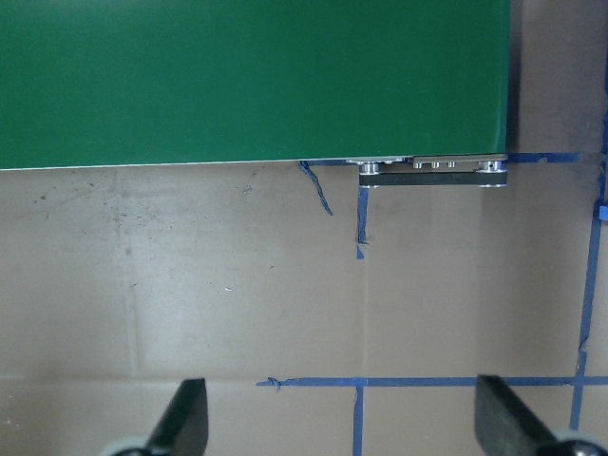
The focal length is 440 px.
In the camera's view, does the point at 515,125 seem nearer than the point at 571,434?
Yes

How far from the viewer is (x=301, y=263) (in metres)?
0.463

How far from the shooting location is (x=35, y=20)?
1.194 feet

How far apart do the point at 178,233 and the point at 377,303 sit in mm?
222

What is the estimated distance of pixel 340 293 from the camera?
467 millimetres

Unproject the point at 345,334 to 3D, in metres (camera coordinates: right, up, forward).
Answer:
(0.042, -0.115, 0.475)

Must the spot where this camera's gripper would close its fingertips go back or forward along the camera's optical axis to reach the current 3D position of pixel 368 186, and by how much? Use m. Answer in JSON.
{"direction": "forward", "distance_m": 0.244}

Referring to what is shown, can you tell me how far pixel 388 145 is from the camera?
37.1 cm

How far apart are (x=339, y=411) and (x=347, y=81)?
34.8 cm

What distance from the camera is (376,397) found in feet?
1.592

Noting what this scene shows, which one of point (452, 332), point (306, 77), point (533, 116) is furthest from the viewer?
point (452, 332)

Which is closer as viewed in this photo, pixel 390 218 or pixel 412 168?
pixel 412 168

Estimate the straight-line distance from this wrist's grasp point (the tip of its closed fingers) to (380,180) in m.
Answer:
0.263

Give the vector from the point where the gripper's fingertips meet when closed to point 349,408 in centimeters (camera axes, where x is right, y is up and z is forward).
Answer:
(3.6, -14.2, 32.8)

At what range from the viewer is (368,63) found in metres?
0.363

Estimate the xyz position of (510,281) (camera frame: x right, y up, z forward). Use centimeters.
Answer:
(21.3, -5.6, 46.1)

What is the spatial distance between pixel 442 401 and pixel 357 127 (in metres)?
0.315

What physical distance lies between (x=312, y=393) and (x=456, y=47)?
372 millimetres

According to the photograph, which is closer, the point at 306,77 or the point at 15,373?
the point at 306,77

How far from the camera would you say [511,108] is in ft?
1.417

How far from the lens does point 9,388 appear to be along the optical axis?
494mm

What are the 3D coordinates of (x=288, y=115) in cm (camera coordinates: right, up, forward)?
(-1.5, 9.4, 37.0)

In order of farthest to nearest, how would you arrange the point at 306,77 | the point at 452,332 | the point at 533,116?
the point at 452,332 → the point at 533,116 → the point at 306,77

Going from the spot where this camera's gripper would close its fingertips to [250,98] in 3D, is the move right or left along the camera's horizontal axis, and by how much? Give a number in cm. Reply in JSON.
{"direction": "left", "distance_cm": 5.8}

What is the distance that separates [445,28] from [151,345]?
1.386ft

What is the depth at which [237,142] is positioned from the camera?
37.3 centimetres

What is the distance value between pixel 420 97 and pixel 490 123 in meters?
0.063
